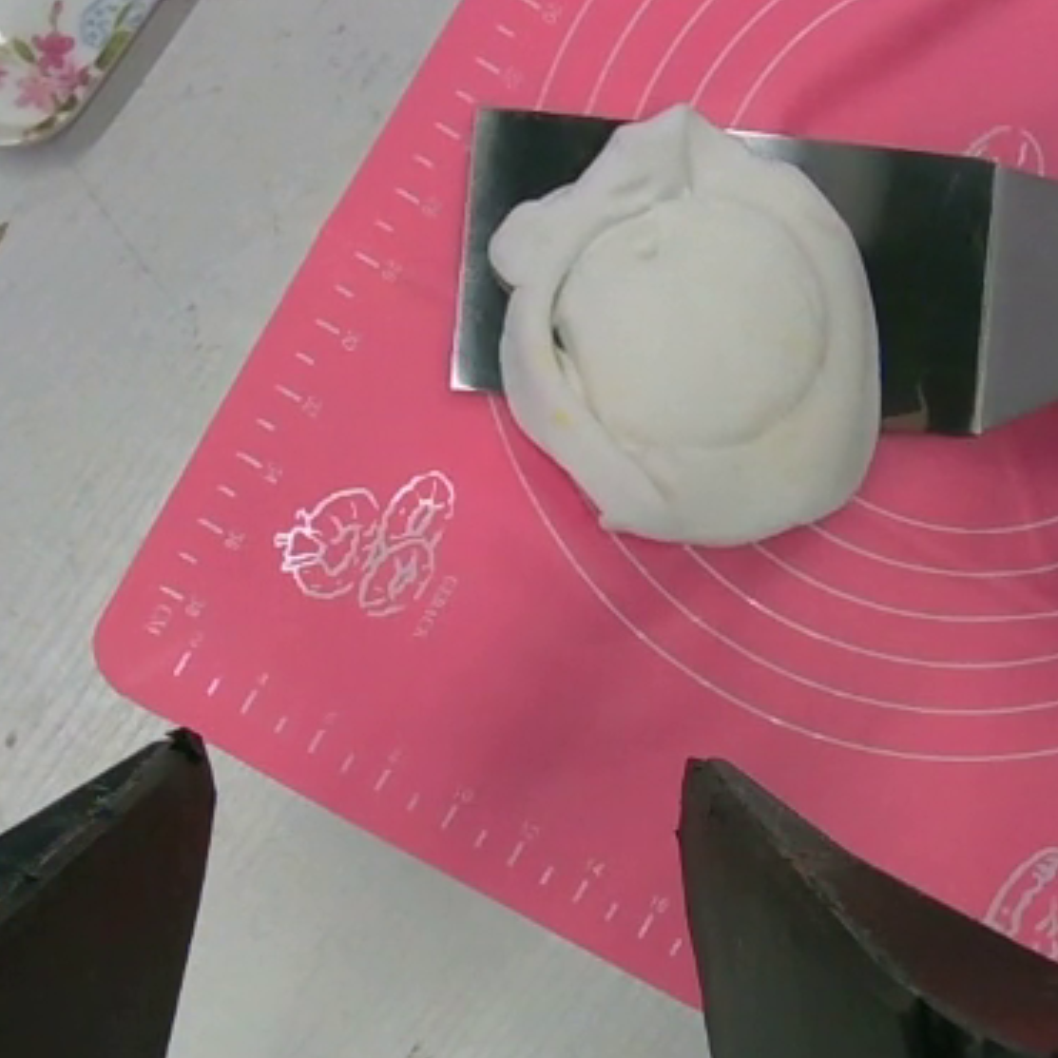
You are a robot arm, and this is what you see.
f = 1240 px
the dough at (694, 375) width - 3.4 inches
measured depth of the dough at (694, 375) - 11.2 inches
